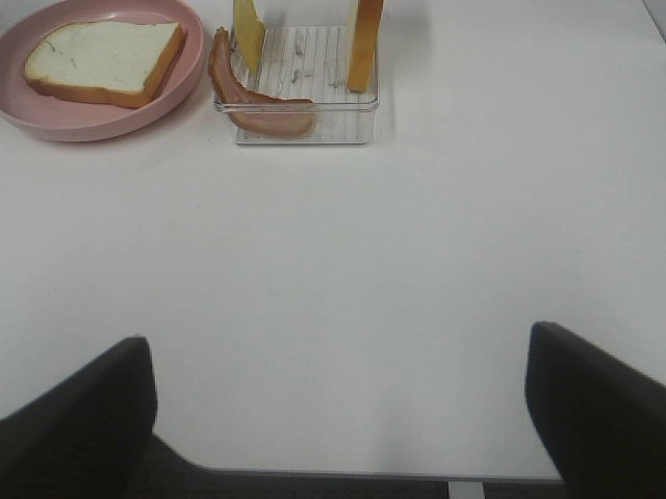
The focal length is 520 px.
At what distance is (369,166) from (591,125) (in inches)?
7.40

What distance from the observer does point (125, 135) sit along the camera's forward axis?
450mm

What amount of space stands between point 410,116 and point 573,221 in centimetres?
15.7

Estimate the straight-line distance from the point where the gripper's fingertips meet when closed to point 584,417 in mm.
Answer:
52

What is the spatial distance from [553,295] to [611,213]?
0.285 feet

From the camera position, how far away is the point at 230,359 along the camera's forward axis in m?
0.332

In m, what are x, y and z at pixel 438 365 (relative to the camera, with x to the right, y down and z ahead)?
(0.066, 0.084, 0.325)

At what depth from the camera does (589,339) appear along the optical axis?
1.085 feet

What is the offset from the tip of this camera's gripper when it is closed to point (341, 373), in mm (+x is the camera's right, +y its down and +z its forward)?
(5, 58, 204)

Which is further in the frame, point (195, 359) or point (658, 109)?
point (658, 109)

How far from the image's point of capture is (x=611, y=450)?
89mm

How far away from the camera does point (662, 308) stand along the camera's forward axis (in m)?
0.341

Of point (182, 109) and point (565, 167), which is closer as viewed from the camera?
point (565, 167)

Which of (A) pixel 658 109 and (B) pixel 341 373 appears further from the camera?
(A) pixel 658 109

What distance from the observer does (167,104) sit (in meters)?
0.452

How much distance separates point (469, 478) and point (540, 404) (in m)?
0.204

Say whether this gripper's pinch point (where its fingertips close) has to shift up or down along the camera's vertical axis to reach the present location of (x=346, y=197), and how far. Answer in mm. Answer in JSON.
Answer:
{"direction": "up", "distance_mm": 57}

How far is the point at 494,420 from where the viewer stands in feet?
1.003

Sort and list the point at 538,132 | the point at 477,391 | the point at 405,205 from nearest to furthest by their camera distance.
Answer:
1. the point at 477,391
2. the point at 405,205
3. the point at 538,132

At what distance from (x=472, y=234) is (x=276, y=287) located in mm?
146

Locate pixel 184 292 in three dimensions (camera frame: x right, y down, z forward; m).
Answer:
(-0.103, 0.043, 0.360)

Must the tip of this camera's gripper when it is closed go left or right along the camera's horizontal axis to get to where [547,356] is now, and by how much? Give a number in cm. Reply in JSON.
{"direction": "right", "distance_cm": 4.4}

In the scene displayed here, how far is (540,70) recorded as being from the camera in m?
0.474

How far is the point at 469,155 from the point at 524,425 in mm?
210

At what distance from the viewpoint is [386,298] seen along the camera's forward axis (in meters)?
0.352

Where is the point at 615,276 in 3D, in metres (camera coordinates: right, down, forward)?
(0.191, 0.031, 0.355)

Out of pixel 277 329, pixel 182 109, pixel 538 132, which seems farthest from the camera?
pixel 182 109
